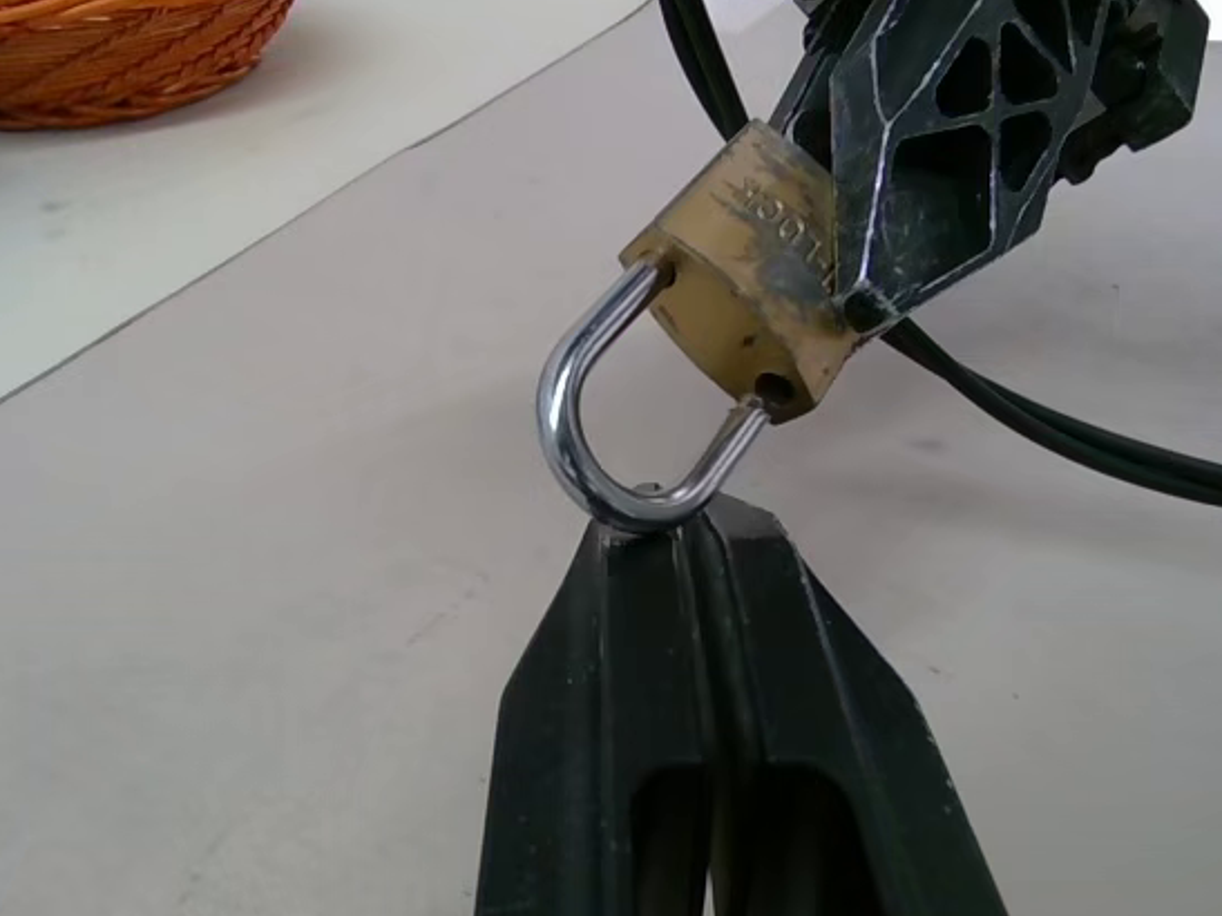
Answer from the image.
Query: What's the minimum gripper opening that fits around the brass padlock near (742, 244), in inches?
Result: About 0.9 inches
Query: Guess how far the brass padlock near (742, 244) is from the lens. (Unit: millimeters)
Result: About 84 millimeters
